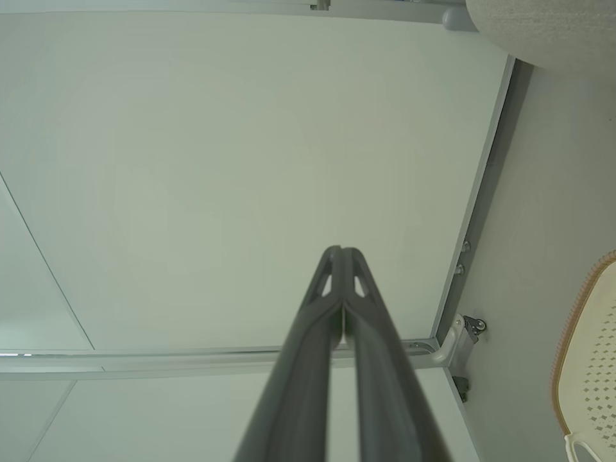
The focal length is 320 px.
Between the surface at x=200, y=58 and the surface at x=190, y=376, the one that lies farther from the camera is the surface at x=190, y=376.
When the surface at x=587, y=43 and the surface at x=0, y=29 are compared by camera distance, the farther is the surface at x=0, y=29.
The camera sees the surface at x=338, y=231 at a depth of 0.855 m.
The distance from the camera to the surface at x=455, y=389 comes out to 0.886 m.
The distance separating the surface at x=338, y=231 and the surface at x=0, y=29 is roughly 0.831 m.
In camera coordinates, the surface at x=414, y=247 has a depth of 0.881 m.
